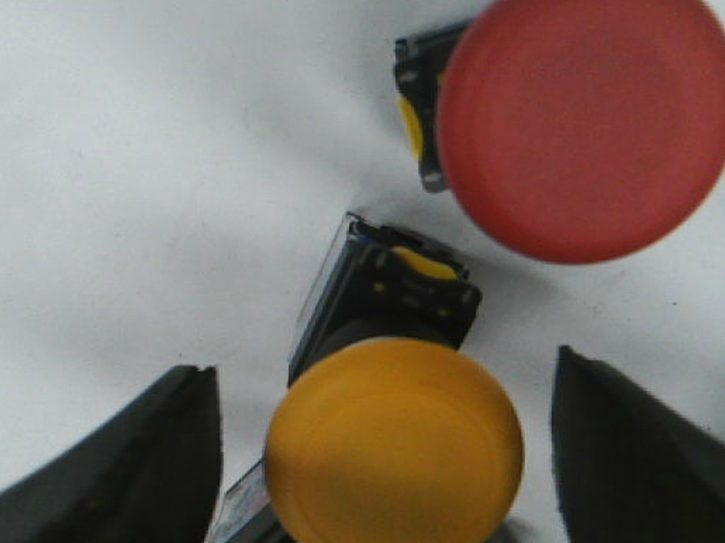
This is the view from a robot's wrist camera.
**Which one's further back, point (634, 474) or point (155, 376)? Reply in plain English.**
Point (155, 376) is deeper.

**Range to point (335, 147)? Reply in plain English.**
Around 16.2 centimetres.

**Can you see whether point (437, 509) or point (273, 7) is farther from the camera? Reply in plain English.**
It's point (273, 7).

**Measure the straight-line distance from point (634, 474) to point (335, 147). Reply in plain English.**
Best guess: 9.8 centimetres.

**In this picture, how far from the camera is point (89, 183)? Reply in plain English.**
Estimated at 16.3 centimetres.

